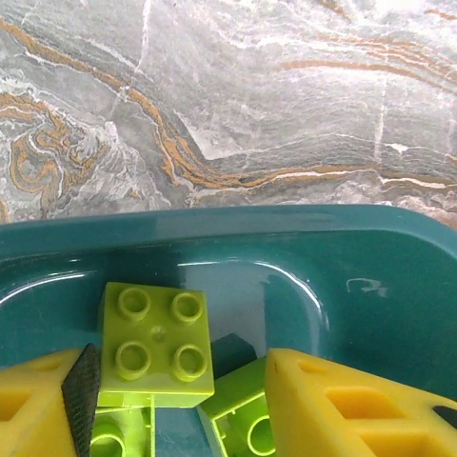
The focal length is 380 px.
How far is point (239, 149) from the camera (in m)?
0.143
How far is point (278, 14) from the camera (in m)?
0.148
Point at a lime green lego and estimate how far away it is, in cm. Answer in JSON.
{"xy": [155, 332], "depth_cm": 10.9}
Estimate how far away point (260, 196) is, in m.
0.145
